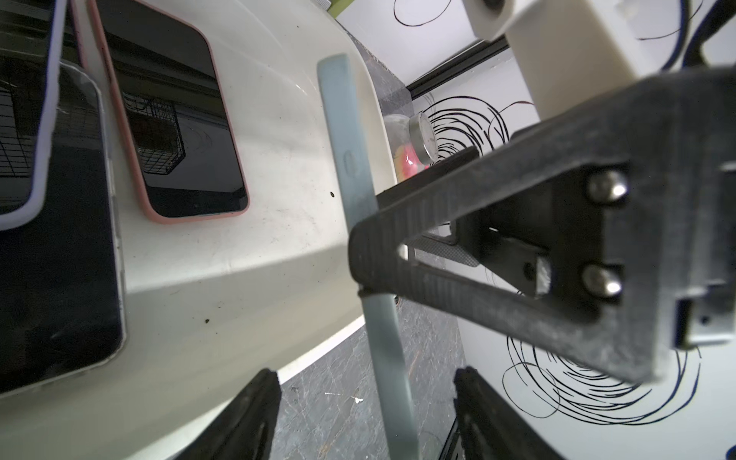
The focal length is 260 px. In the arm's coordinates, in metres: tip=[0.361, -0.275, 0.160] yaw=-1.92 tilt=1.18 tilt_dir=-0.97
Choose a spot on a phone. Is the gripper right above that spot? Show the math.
Phone: at (165, 88)
Where the gripper would land: (192, 362)
Offset right in the image ≈ -0.061 m
Offset up in the image ≈ 0.170 m
Image right, in the arm's axes = (cos(yaw), sin(yaw)) = (cos(-1.92), sin(-1.92)) = (-0.342, -0.940)
Image up, in the arm's axes = (-sin(yaw), cos(yaw)) = (0.940, -0.342)
Move = offset right * image right + offset up * image up = -0.061 * (-0.342, -0.940) + 0.170 * (0.940, -0.342) = (0.181, -0.001) m
Goal = tip + move = (0.361, -0.275) + (0.181, -0.001) = (0.542, -0.276) m
Length of the move = sqrt(0.181^2 + (-0.001)^2) = 0.181 m
Lined up (within 0.02 m)? 0.181 >= 0.02, so no
